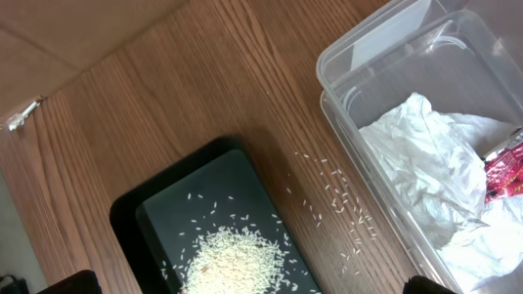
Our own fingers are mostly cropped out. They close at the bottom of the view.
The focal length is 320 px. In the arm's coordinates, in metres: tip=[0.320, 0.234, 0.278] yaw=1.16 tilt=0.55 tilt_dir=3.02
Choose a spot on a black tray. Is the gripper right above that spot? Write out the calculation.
Black tray: pixel (152, 211)
Spot straight below the gripper: (294, 222)
Error right in the image ≈ -0.181 m
Error up in the image ≈ 0.010 m
Image right, in the arm's axes = (cos(yaw), sin(yaw)) = (cos(1.16), sin(1.16)) = (0.399, 0.917)
Image up, in the arm's axes = (-sin(yaw), cos(yaw)) = (-0.917, 0.399)
Move = error right × image right + error up × image up = -0.181 × (0.399, 0.917) + 0.010 × (-0.917, 0.399) = (-0.081, -0.162) m
Goal = tip + move = (0.320, 0.234) + (-0.081, -0.162) = (0.239, 0.072) m
Length of the move = √((-0.081)² + (-0.162)²) = 0.181 m
Lined up (within 0.02 m)? 0.181 ≥ 0.02, so no
